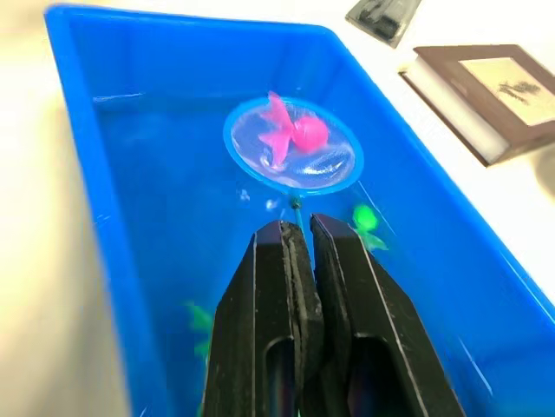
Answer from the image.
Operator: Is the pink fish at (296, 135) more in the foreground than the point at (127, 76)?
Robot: Yes.
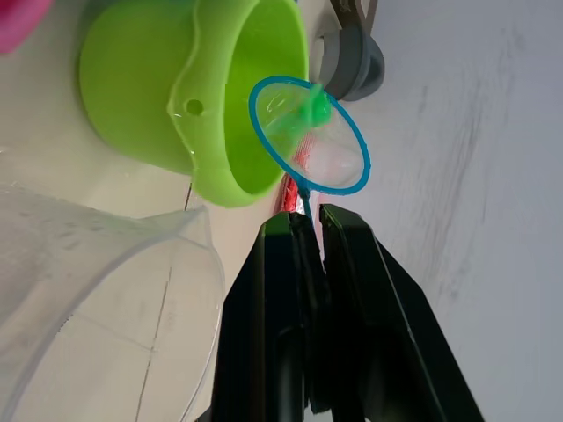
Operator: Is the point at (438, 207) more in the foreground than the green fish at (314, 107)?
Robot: No.
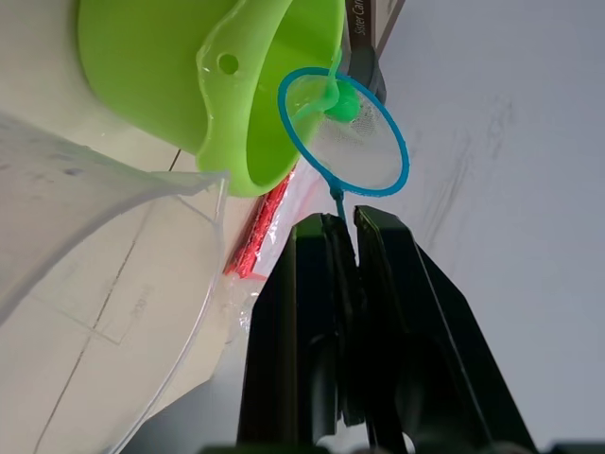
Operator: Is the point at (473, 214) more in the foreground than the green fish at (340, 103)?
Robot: No.
